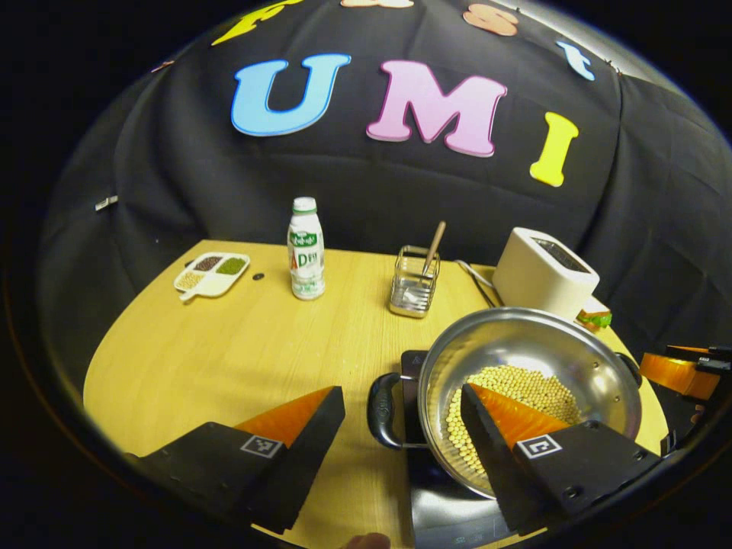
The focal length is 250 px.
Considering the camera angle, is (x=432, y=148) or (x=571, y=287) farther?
(x=432, y=148)

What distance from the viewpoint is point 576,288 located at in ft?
0.96

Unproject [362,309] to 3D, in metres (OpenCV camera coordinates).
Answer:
(-0.007, 0.074, 0.445)

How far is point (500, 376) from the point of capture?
246 mm

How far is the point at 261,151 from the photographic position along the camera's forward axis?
0.55 meters

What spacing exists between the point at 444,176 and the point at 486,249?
0.31 metres

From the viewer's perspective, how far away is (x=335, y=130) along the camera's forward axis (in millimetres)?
537

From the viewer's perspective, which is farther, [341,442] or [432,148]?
[432,148]

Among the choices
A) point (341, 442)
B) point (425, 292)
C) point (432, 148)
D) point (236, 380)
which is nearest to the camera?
point (341, 442)

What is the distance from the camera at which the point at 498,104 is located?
1.463 feet

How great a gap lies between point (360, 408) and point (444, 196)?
62.8 centimetres

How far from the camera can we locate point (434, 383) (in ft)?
0.69

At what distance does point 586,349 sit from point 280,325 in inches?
18.60

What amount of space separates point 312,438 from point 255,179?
0.70 m

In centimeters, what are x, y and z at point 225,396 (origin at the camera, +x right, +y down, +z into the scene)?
(-19.9, 18.3, 25.1)

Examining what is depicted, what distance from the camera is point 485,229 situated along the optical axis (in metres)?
0.69

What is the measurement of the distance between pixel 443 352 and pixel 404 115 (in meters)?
0.63

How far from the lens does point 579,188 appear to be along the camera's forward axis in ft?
1.86

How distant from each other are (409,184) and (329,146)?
0.832ft

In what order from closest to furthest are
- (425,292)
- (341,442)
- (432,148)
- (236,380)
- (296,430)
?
(296,430), (341,442), (236,380), (425,292), (432,148)

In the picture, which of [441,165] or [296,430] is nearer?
[296,430]

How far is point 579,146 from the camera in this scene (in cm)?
46.8

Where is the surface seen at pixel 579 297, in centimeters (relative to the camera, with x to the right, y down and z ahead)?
(36.5, 4.5, 30.2)
